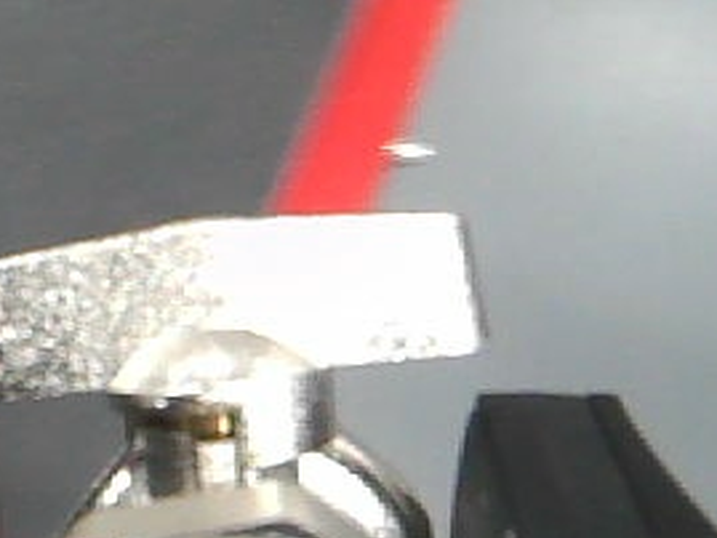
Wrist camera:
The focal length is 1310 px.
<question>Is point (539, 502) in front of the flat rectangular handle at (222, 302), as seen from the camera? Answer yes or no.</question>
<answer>Yes</answer>
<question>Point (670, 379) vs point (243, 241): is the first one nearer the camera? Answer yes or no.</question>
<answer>No</answer>
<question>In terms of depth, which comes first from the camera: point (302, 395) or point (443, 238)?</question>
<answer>Point (302, 395), it seems.</answer>
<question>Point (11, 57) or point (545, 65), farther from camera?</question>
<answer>It would be point (545, 65).</answer>
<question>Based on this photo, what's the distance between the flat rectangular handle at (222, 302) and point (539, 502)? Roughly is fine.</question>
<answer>About 2 inches apart.</answer>
